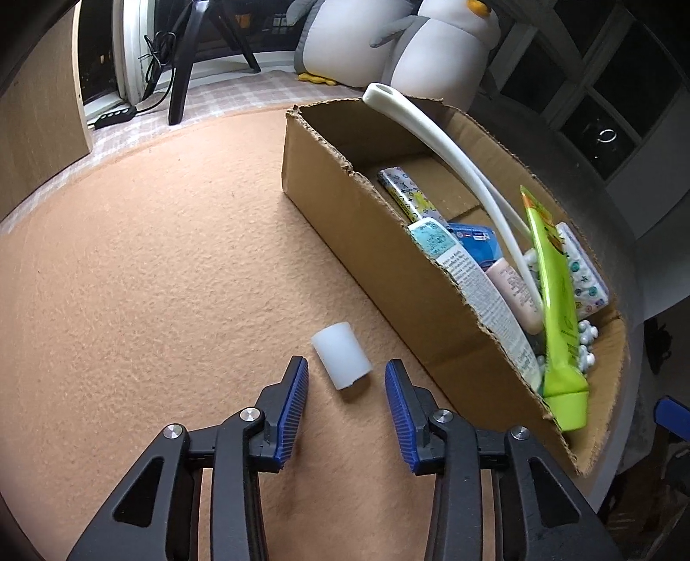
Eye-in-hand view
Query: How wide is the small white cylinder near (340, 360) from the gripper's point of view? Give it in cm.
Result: The small white cylinder near (340, 360) is roughly 2.0 cm across.
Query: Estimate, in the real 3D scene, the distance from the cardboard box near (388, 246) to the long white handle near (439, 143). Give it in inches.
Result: The distance separating the cardboard box near (388, 246) and the long white handle near (439, 143) is roughly 3.0 in.
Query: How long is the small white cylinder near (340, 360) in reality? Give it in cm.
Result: A ruler laid along the small white cylinder near (340, 360) would read about 3.0 cm.
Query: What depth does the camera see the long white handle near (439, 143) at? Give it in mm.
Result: In this image, the depth of the long white handle near (439, 143) is roughly 128 mm.
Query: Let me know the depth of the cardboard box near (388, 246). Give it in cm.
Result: The z-distance from the camera to the cardboard box near (388, 246) is 11.0 cm.
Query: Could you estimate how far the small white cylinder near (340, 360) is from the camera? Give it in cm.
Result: Seen from the camera, the small white cylinder near (340, 360) lies at a depth of 12.2 cm.
